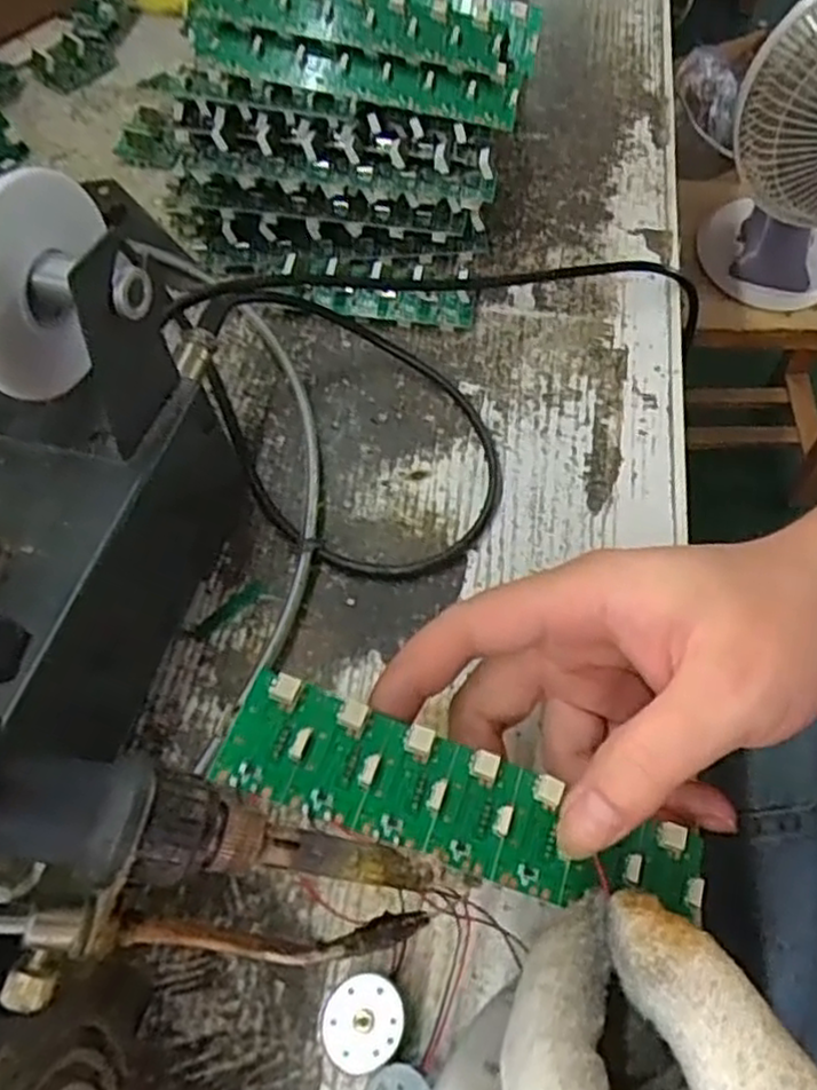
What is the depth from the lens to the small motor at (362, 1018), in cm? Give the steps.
Edges: (362, 973), (362, 1076)
Real size across the line of sight ~ 3.0 cm
Size in pixels = 1076 - 973 = 103 px
Focal length ~ 810 px
Depth = focal length * real size / size in pixels = 810 * 3.0 / 103 = 23.6 cm
